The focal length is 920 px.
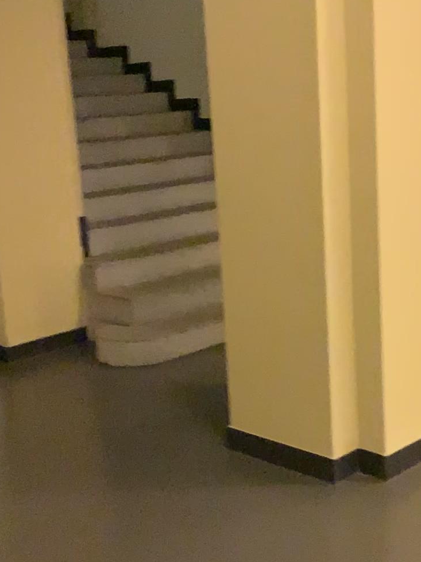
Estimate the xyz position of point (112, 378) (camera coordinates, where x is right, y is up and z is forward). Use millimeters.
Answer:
(-501, -500, 4709)

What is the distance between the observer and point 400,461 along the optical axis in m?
3.39

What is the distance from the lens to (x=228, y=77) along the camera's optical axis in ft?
10.8

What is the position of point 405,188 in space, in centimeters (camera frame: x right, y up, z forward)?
(69, 33, 325)

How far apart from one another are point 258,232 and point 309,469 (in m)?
0.90

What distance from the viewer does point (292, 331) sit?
331 centimetres

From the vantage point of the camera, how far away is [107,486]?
339cm

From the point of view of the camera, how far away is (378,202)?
3.18m

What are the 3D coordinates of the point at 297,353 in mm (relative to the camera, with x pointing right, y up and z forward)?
(315, -262, 3315)

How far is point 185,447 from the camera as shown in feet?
12.2

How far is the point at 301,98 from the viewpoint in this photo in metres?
3.11

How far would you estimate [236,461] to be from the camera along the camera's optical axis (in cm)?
355

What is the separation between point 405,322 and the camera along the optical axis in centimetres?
333
